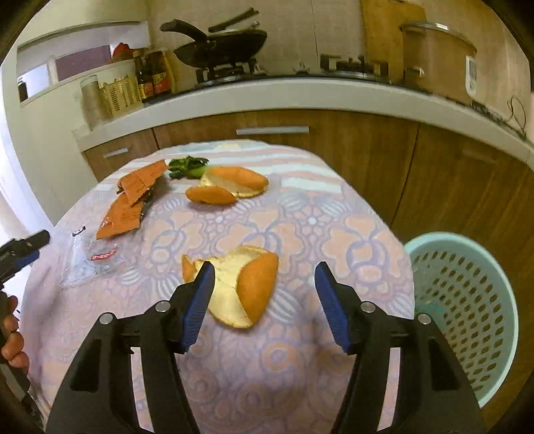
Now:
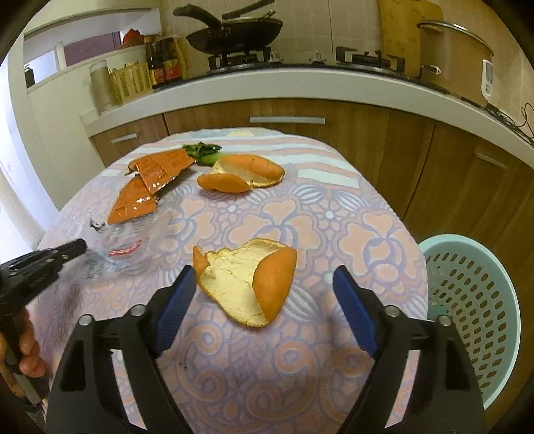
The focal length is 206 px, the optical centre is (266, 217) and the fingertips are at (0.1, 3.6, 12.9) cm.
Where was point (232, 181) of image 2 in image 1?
[219, 193]
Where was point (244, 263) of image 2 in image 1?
[230, 270]
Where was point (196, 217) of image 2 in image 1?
[185, 228]
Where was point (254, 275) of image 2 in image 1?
[238, 280]
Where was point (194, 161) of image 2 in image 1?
[183, 175]
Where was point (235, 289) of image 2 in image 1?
[222, 294]
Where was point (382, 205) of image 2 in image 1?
[365, 209]
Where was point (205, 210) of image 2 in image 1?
[194, 221]
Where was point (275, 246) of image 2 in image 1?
[259, 253]
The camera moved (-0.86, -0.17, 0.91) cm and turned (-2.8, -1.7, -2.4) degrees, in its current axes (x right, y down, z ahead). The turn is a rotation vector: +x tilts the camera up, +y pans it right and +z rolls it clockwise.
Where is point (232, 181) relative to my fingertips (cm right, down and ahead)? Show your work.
In image 1: (219, 193)
Lens distortion: small
With the camera's turn undone = (219, 193) rotated by (2.8, 1.7, 2.4) degrees = (226, 181)
Shift in x = 226 - 232 = -6 px, too small to triangulate
Depth ~ 20.7 cm
Right of the camera = (x - centre x) * depth / focal length = (232 - 266) * 20.7 / 206 = -3.4 cm
Down from the camera = (y - centre y) * depth / focal length = (181 - 217) * 20.7 / 206 = -3.6 cm
Offset = (right, down, depth) - fingertips = (-3.4, -3.6, 20.7) - (0.1, 3.6, 12.9) = (-3.5, -7.2, 7.8) cm
Would the fingertips close on that exact spot? no
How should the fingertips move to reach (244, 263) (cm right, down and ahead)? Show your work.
In image 1: (230, 270)
Lens distortion: small
With the camera's turn undone = (230, 270) rotated by (2.8, 1.7, 2.4) degrees = (235, 258)
Shift in x = 235 - 244 = -9 px, too small to triangulate
Depth ~ 14.8 cm
Right of the camera = (x - centre x) * depth / focal length = (244 - 266) * 14.8 / 206 = -1.6 cm
Down from the camera = (y - centre y) * depth / focal length = (263 - 217) * 14.8 / 206 = 3.3 cm
Offset = (right, down, depth) - fingertips = (-1.6, 3.3, 14.8) - (0.1, 3.6, 12.9) = (-1.7, -0.3, 1.9) cm
Would the fingertips close on that exact spot? no
